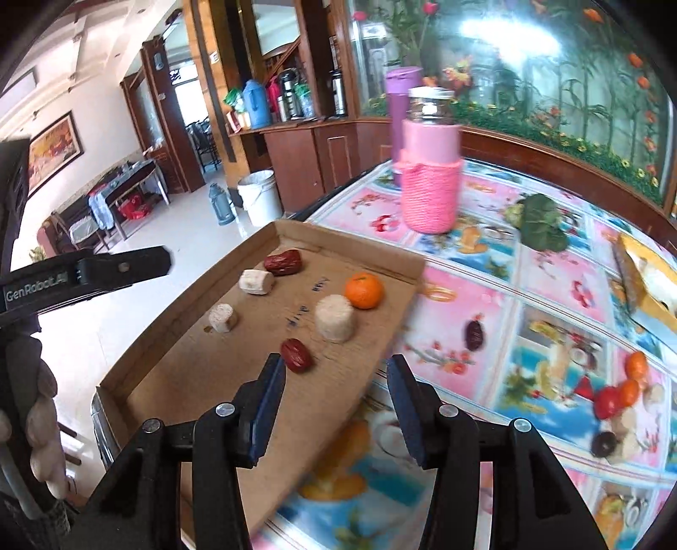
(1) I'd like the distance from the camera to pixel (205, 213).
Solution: 237.8 cm
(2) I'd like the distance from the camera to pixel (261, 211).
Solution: 184.2 cm
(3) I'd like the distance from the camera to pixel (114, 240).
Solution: 262.0 cm
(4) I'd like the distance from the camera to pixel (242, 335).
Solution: 24.1 cm
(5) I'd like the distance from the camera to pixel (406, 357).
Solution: 20.9 cm
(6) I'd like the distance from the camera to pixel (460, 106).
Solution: 90.3 cm
